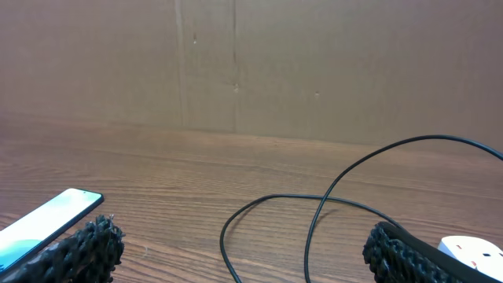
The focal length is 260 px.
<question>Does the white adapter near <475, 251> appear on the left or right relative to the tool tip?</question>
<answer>right</answer>
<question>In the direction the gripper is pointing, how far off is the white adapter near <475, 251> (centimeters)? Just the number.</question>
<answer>14.2</answer>
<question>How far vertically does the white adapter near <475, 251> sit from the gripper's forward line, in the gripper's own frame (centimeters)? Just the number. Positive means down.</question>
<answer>16.7</answer>
